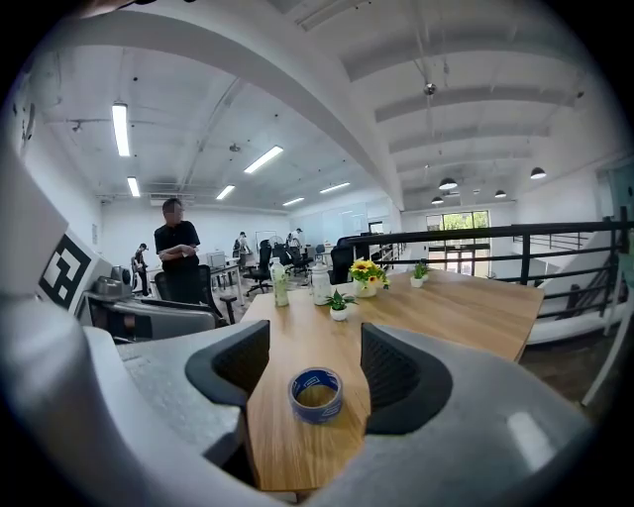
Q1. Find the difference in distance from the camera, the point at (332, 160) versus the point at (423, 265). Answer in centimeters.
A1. 373

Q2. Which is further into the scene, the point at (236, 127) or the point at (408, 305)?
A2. point at (236, 127)

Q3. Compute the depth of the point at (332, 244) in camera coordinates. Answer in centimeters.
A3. 562

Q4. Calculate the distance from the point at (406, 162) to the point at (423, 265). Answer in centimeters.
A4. 509

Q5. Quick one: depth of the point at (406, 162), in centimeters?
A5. 401

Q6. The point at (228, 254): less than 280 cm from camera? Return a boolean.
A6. False

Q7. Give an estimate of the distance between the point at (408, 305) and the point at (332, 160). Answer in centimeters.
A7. 501

